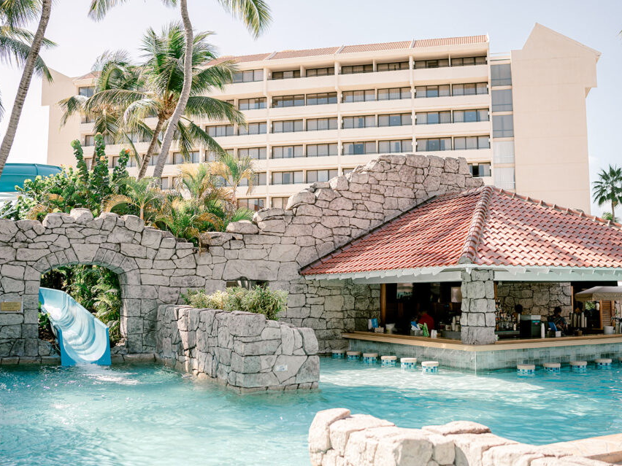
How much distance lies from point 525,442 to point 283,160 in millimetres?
40061

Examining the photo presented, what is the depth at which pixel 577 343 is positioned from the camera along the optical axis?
14.1 m

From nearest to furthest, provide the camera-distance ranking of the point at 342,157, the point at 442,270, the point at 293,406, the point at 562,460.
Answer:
the point at 562,460 → the point at 293,406 → the point at 442,270 → the point at 342,157

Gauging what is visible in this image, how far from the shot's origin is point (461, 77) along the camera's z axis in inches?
1783

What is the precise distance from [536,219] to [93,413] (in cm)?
1149

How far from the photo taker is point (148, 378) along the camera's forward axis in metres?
11.7

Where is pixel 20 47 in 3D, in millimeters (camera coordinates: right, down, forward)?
(-9838, -6289, 19507)

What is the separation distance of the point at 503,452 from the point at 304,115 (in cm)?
4363

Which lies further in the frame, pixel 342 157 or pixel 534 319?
pixel 342 157

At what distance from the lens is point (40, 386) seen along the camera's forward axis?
35.0ft

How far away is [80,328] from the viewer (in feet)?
51.4

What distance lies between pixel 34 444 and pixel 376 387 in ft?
19.8

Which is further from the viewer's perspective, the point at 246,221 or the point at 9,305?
the point at 246,221

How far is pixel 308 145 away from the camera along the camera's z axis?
46728mm

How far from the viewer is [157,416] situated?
334 inches

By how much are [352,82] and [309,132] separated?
5103mm

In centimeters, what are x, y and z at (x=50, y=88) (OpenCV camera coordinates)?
(-2344, -1299, 5178)

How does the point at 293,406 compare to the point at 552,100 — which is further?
the point at 552,100

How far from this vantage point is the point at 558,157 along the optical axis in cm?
4544

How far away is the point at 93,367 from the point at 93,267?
5.87 m

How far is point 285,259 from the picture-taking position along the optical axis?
53.0 ft

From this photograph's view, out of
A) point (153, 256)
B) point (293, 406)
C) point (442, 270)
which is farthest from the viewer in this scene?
point (153, 256)

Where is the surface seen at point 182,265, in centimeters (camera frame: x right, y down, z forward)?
(-332, 83, 1499)
